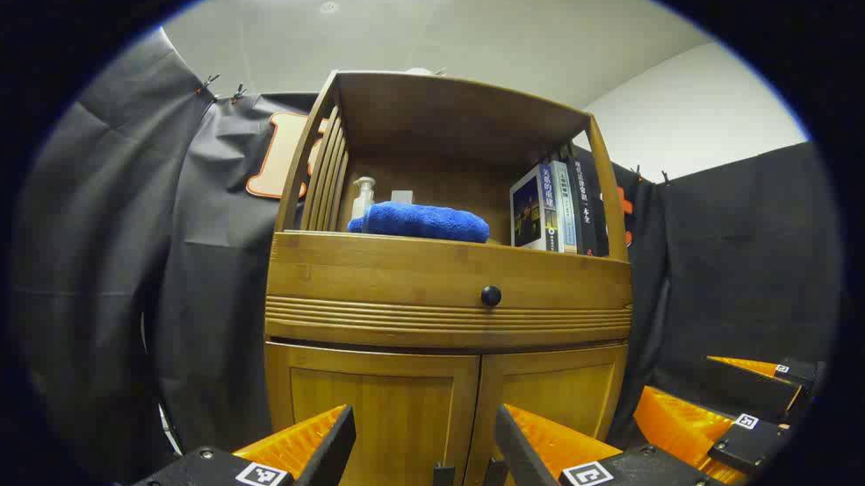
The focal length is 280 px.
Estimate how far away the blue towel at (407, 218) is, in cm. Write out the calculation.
Real size ≈ 17.5 cm
Opposite edges: (362, 215), (488, 225)
Size in the image = √((488 - 362)² + (225 - 215)²) = 126 px
Depth = focal length · real size / size in the image = 280 · 17.5 / 126 = 38.9 cm
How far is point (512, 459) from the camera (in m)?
0.102
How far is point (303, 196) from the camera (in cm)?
70.6
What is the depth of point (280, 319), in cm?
29.7
